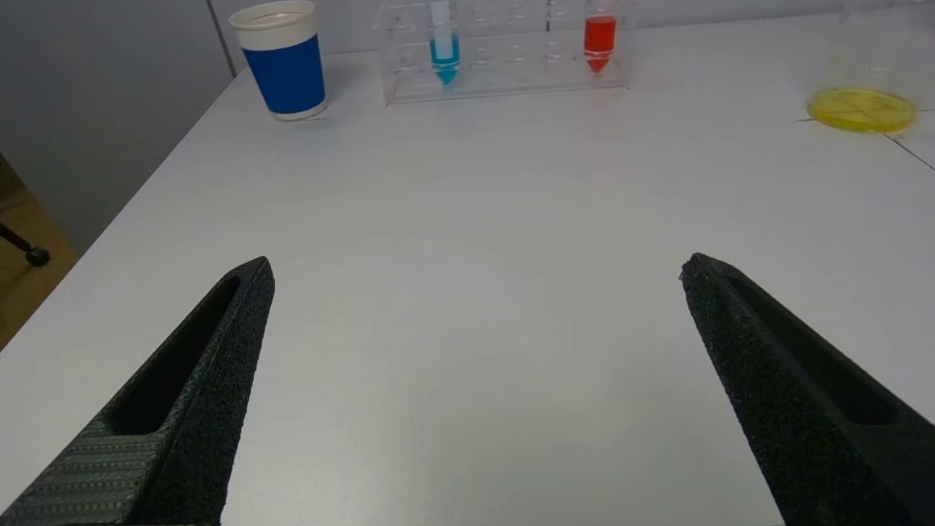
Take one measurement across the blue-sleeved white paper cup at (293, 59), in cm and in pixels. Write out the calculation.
Real size ≈ 6.6 cm
Edges: (250, 66), (320, 55)
Size in the image = √((320 - 250)² + (66 - 55)²) = 71 px
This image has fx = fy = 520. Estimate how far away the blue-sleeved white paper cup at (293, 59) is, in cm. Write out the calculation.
Depth = focal length · real size / size in the image = 520 · 6.6 / 71 = 48.3 cm
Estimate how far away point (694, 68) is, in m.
0.509
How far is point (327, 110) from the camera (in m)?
0.520
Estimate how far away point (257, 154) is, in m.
0.463
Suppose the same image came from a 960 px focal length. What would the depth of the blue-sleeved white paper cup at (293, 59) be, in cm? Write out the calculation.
Depth = focal length · real size / size in the image = 960 · 6.6 / 71 = 89.2 cm
